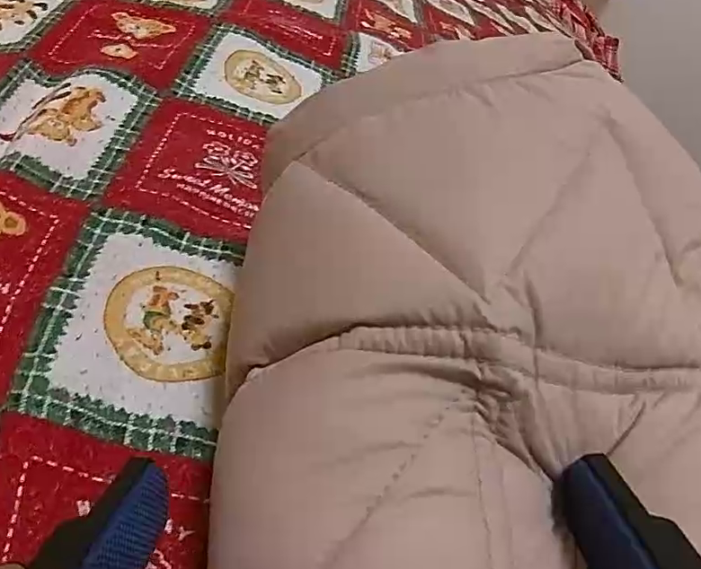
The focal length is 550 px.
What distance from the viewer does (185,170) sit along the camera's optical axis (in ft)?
0.762

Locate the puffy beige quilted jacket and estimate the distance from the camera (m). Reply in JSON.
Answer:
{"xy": [502, 410], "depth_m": 0.109}

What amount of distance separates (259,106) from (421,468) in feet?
0.806

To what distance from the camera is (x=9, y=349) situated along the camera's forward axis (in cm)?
14.7

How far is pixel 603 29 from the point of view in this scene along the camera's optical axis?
1.655 metres

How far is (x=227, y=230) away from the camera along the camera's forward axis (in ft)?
0.726

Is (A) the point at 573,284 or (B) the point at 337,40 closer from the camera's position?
(A) the point at 573,284

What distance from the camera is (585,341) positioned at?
116mm

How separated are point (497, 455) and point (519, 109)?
0.089 m

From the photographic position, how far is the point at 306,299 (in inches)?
4.94

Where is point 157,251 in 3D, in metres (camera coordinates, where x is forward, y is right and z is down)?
(0.198, -0.072, -0.013)

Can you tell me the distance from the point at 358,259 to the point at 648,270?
74mm

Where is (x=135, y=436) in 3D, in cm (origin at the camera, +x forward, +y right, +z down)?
(14.8, -6.3, 4.4)

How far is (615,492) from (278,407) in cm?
7.1

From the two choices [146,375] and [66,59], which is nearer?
[146,375]

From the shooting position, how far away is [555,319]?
0.115 metres

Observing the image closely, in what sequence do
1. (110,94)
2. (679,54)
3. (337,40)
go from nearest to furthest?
(110,94) → (337,40) → (679,54)

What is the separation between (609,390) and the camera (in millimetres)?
114
